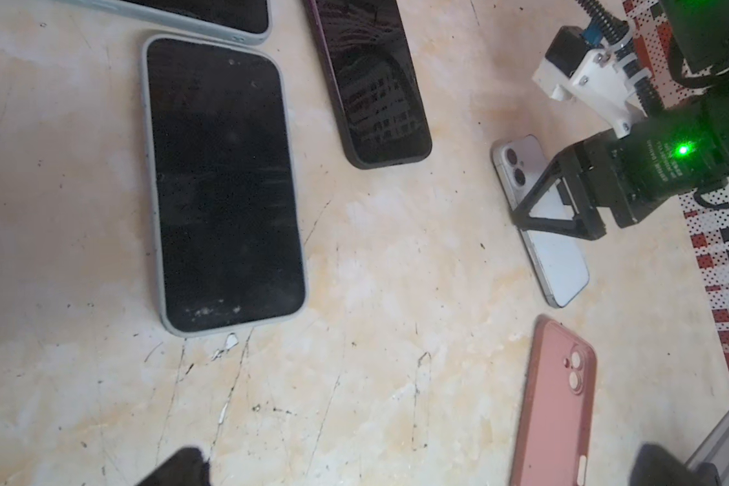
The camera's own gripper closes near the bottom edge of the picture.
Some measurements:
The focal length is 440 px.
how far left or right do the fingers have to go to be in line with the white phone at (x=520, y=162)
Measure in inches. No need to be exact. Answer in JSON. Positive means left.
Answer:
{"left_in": -4}
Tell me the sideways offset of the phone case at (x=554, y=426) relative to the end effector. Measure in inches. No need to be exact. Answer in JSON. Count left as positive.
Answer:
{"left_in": -4}
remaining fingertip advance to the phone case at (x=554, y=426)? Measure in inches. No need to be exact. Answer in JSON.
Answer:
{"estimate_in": 7}
